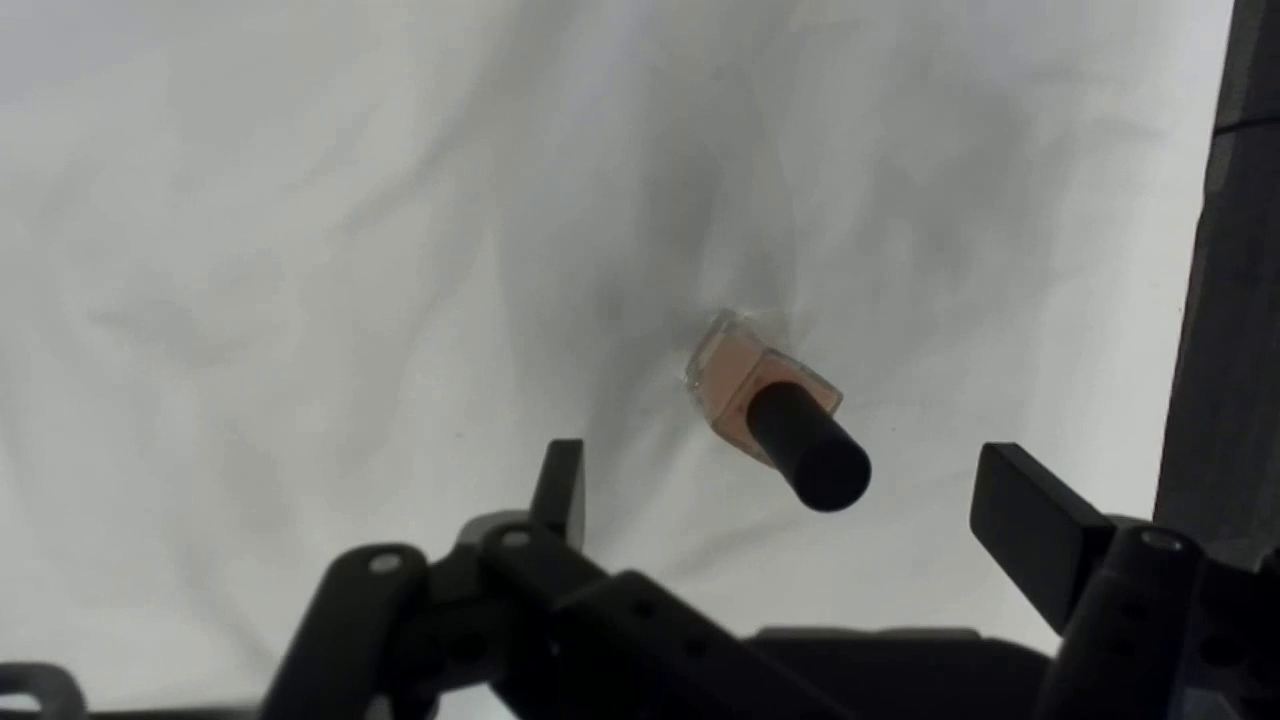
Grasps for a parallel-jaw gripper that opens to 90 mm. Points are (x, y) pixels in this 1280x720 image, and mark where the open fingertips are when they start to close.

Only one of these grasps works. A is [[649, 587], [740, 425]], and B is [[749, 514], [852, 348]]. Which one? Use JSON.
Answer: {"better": "B", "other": "finger_hits_object"}

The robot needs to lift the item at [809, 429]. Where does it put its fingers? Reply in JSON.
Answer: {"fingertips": [[721, 477], [851, 373]]}

